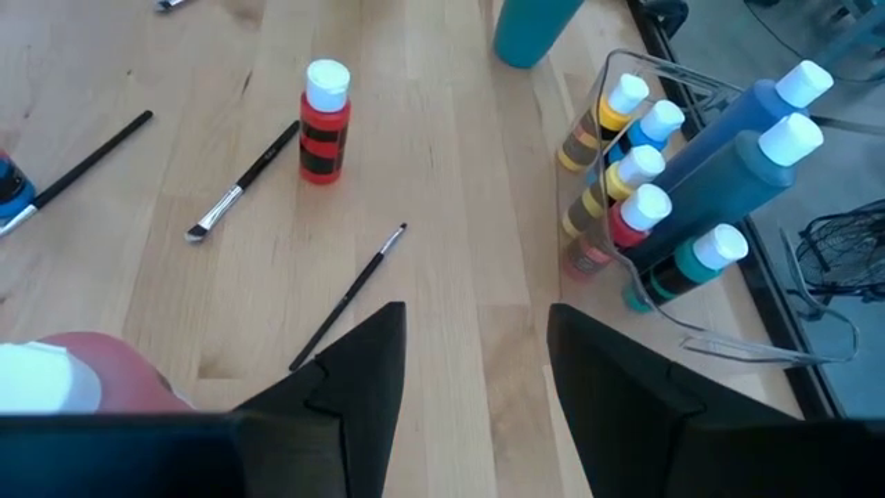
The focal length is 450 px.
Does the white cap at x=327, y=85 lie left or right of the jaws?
Left, I think.
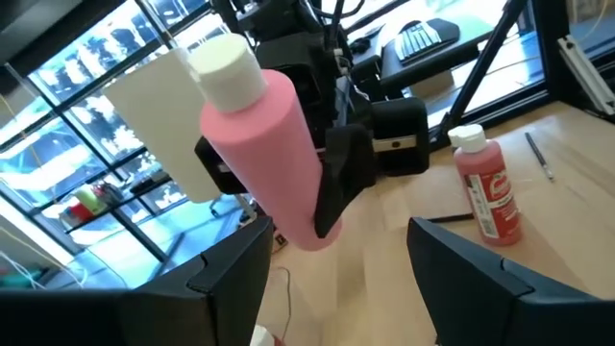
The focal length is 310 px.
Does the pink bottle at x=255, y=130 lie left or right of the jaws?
Left, I think.
